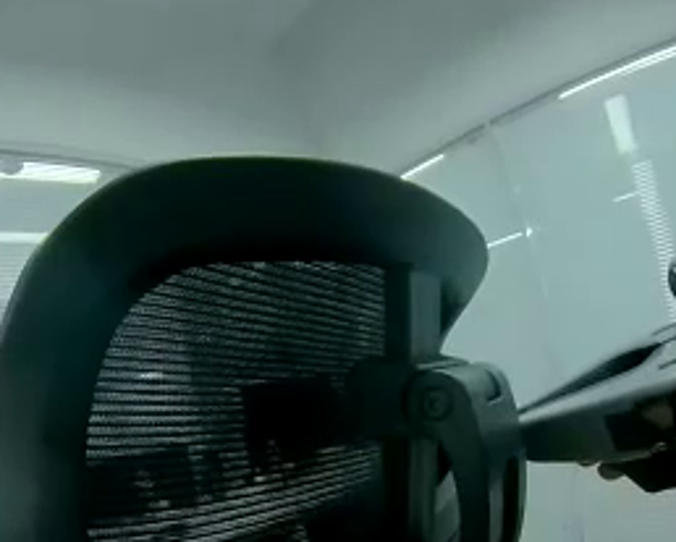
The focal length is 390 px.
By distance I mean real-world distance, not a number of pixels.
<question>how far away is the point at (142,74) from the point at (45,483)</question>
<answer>2643 mm</answer>
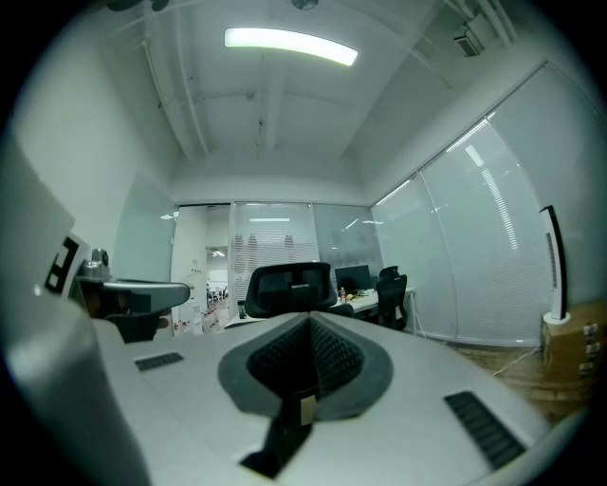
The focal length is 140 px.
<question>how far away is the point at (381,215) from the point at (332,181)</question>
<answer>1183 mm</answer>
